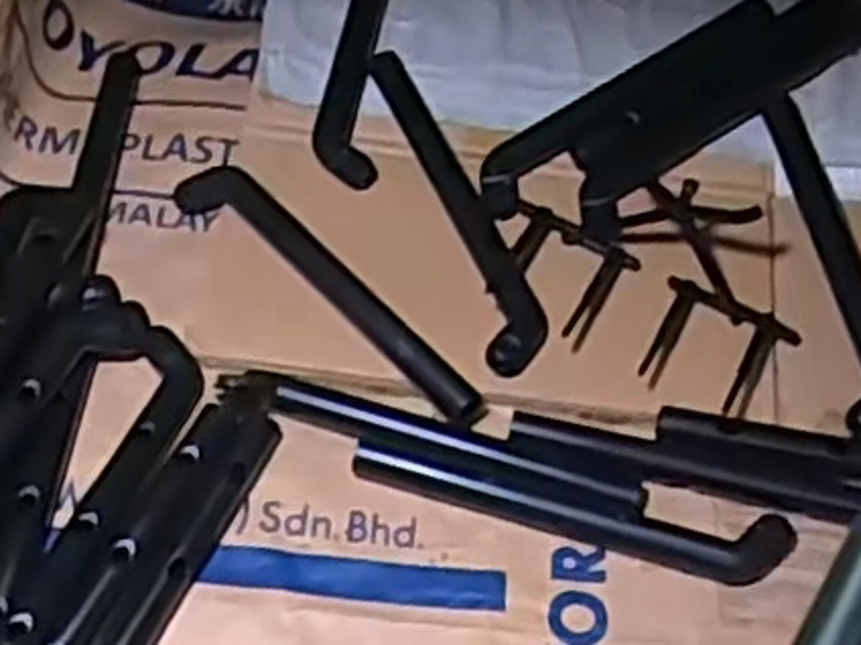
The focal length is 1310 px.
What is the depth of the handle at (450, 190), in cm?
82.6
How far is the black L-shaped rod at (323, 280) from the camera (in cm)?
78.7
